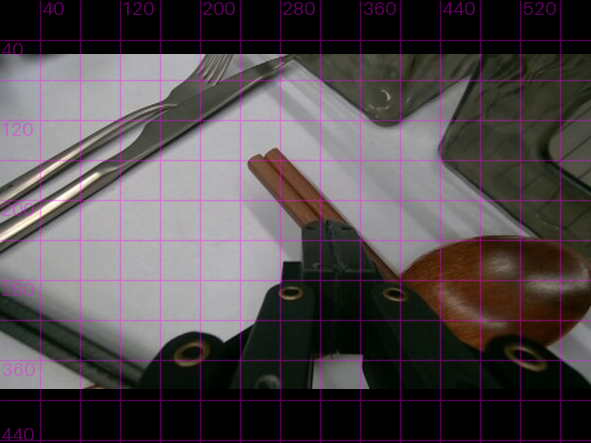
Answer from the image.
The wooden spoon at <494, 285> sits 4.1 inches from the camera.
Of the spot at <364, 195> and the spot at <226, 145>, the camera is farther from the spot at <226, 145>.
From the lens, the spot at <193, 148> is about 6.5 inches away.
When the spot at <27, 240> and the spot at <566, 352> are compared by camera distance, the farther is the spot at <27, 240>.
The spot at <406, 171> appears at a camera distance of 5.6 inches.
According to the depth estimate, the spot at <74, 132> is 7.2 inches from the camera.
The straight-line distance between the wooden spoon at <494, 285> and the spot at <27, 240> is 8.2 inches.
